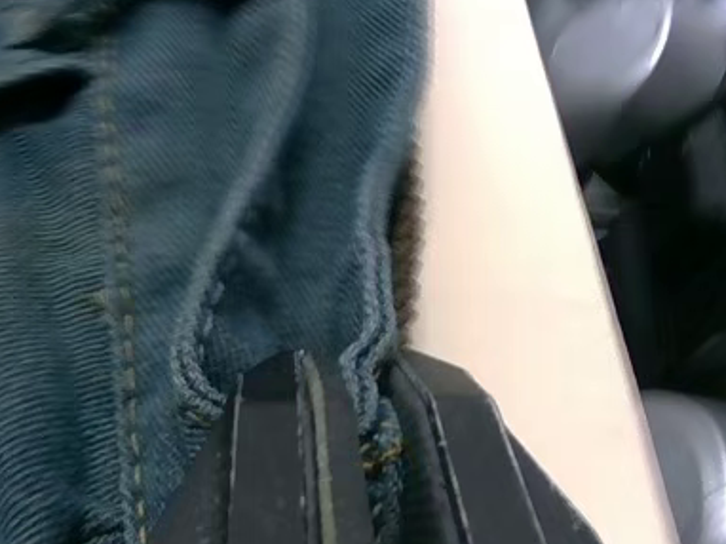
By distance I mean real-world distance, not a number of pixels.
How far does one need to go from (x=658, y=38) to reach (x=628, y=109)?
36 mm

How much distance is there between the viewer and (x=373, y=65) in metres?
0.134

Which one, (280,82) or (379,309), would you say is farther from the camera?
(280,82)

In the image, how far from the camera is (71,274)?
0.107 meters

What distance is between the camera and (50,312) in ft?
0.337

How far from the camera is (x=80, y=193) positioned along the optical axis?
0.117m

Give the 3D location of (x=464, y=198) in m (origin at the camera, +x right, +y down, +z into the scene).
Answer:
(0.020, -0.014, 0.153)

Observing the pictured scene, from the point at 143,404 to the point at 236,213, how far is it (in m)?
0.031

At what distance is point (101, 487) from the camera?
3.45 inches

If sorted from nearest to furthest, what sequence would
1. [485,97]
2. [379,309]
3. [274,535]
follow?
[274,535] → [379,309] → [485,97]

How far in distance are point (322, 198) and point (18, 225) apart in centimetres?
4.7

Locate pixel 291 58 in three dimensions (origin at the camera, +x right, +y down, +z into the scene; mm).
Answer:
(-13, -36, 132)

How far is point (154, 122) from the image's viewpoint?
125 mm

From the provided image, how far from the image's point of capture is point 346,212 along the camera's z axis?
0.117m

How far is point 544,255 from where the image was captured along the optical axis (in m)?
0.147

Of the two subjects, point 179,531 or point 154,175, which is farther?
point 154,175

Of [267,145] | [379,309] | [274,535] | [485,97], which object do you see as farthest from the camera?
[485,97]

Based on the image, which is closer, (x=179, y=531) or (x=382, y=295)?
(x=179, y=531)

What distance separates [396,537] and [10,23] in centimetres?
12.6

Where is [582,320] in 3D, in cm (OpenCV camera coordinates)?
(4.0, 0.9, 13.8)

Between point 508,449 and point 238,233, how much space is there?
0.052 meters

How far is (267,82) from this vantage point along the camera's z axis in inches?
5.08

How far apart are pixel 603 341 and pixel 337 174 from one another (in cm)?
5.7
